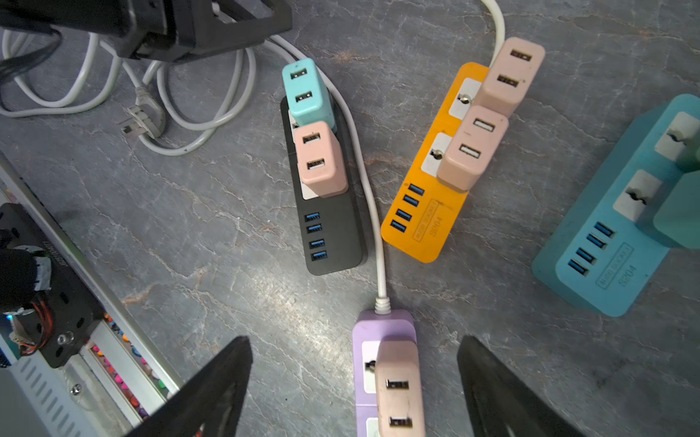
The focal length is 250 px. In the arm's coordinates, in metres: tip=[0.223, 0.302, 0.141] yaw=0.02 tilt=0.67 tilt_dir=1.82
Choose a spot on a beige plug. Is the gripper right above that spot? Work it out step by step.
Beige plug: pixel (397, 367)
Going straight down, the gripper lands at: (374, 300)
Error right in the image: about 0.017 m
Error up in the image: about -0.025 m
Image right, in the arm's axes = (cos(yaw), sin(yaw)) = (cos(0.02), sin(0.02)) = (1.000, 0.020)
Image up, in the arm's axes = (-sin(yaw), cos(yaw)) = (-0.020, 1.000)
Move = error right * image right + error up * image up = 0.017 * (1.000, 0.020) + (-0.025) * (-0.020, 1.000) = (0.018, -0.025) m
Goal = tip + move = (0.223, 0.302) + (0.018, -0.025) = (0.241, 0.277) m
Length of the move = sqrt(0.018^2 + (-0.025)^2) = 0.031 m
Lined up (within 0.02 m)? 0.031 >= 0.02, so no
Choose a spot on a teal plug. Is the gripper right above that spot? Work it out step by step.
Teal plug: pixel (304, 87)
Going straight down, the gripper lands at: (374, 300)
Error right in the image: about -0.042 m
Error up in the image: about 0.147 m
Image right, in the arm's axes = (cos(yaw), sin(yaw)) = (cos(0.02), sin(0.02)) = (1.000, 0.020)
Image up, in the arm's axes = (-sin(yaw), cos(yaw)) = (-0.020, 1.000)
Move = error right * image right + error up * image up = -0.042 * (1.000, 0.020) + 0.147 * (-0.020, 1.000) = (-0.045, 0.146) m
Goal = tip + move = (0.223, 0.302) + (-0.045, 0.146) = (0.178, 0.448) m
Length of the move = sqrt((-0.045)^2 + 0.146^2) = 0.153 m
Lined up (within 0.02 m)? 0.153 >= 0.02, so no
